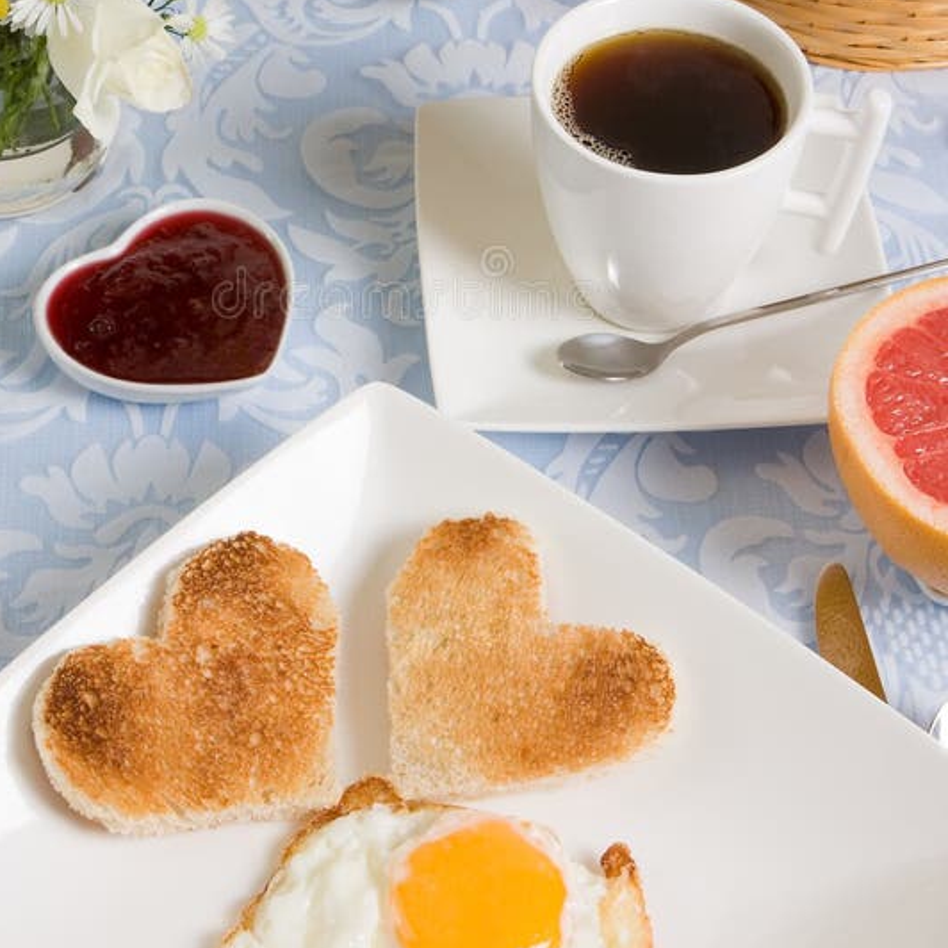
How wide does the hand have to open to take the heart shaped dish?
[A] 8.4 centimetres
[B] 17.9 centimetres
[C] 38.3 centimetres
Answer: A
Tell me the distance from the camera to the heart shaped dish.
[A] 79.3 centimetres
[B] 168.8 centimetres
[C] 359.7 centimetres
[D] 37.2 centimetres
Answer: A
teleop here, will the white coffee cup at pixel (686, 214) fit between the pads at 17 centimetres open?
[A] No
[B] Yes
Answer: B
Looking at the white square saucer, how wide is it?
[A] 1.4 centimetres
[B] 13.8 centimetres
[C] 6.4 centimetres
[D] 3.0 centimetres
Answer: B
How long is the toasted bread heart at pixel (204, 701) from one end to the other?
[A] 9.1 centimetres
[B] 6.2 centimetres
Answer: A
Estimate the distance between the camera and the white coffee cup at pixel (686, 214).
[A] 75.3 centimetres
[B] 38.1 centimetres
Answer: A
